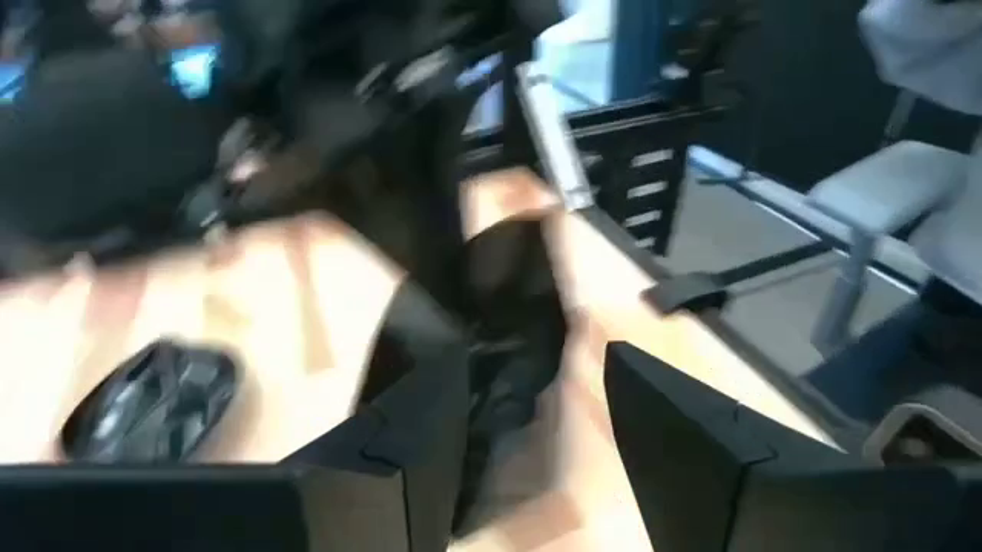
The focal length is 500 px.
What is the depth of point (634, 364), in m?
0.092
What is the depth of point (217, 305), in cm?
37.2
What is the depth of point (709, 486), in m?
0.065
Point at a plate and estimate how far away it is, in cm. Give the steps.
Position in the image: (154, 400)
Opposite edges: (83, 400), (229, 400)
Span in pixels = 229 - 83 = 146 px
Physical span ≈ 7.5 cm
Depth = focal length · physical span / span in pixels = 500 · 7.5 / 146 = 25.7 cm
